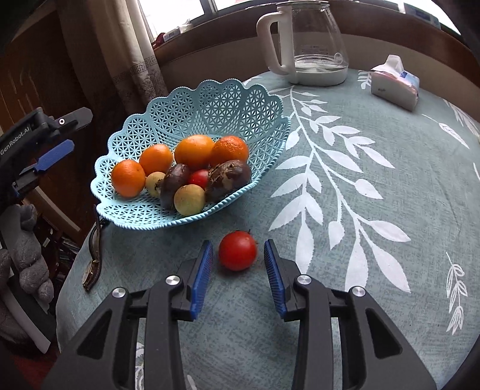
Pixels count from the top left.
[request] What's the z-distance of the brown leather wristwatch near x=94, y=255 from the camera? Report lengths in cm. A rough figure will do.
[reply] ~15 centimetres
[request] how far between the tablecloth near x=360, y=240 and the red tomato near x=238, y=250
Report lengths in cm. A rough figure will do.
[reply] ~9 centimetres
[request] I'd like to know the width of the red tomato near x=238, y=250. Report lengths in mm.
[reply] ~26 millimetres
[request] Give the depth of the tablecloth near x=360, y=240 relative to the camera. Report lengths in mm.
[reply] ~113 millimetres
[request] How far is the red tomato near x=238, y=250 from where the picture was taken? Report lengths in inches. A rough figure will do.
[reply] ~4 inches
